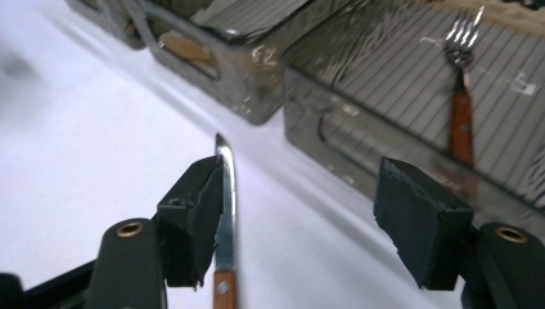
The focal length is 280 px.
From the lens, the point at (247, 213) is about 19.1 centimeters away.
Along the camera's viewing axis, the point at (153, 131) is 23.4 centimeters out.
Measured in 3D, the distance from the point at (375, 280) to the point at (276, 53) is 15.5 centimeters.
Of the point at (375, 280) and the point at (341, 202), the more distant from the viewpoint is the point at (341, 202).
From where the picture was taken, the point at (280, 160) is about 21.0 centimeters away.
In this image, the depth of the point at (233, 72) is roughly 19.0 centimeters.
